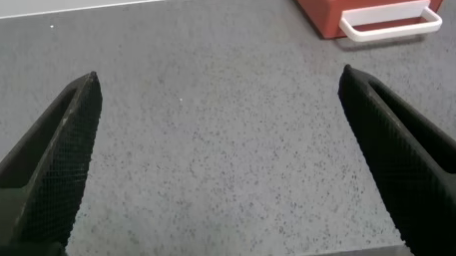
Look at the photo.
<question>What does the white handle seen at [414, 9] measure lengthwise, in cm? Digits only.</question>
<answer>15.6</answer>
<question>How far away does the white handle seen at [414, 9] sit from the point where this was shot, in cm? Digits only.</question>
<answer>53.1</answer>
